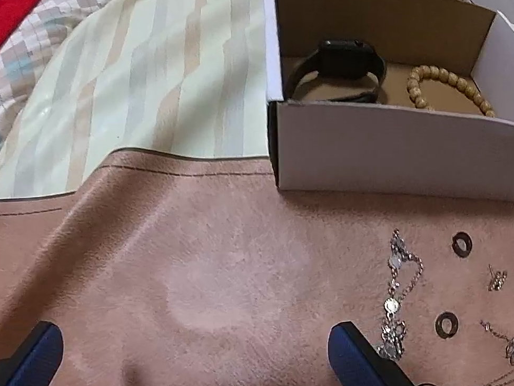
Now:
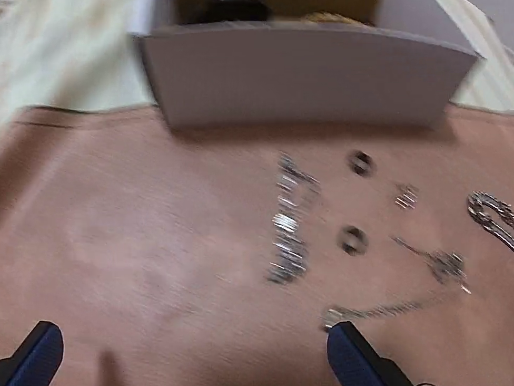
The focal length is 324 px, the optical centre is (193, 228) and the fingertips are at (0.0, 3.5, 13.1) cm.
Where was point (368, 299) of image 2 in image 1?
[451, 381]
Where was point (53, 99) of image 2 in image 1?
[152, 141]
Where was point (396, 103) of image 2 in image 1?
[499, 183]
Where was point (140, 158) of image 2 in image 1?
[249, 221]
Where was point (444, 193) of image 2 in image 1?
out of view
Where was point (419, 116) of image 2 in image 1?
out of view
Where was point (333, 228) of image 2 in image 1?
[430, 310]
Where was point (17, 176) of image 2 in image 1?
[111, 224]
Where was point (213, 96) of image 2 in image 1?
[335, 165]
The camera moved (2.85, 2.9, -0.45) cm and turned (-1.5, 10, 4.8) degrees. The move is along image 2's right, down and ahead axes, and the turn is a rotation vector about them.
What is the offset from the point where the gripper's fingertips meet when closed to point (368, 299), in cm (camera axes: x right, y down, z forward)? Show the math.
Same point in image 1: (451, 381)
Lens distortion: too large to triangulate
Depth by eye ≈ 13.7 cm
Right of the camera ≈ 8.4 cm
Down from the camera ≈ 3.4 cm
From the fingertips = (right, down, depth) - fingertips = (8.4, 3.4, 13.7) - (0.0, 3.5, 13.1) = (8.4, -0.1, 0.6) cm
Is that point where the fingertips would close? no
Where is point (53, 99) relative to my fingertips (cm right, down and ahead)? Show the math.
Same point in image 1: (152, 141)
Lens distortion: too large to triangulate
Depth by eye ≈ 17.9 cm
Right of the camera ≈ -8.9 cm
Down from the camera ≈ -8.1 cm
From the fingertips = (right, down, depth) - fingertips = (-8.9, -8.1, 17.9) - (0.0, 3.5, 13.1) = (-8.9, -11.6, 4.8) cm
Is that point where the fingertips would close? no
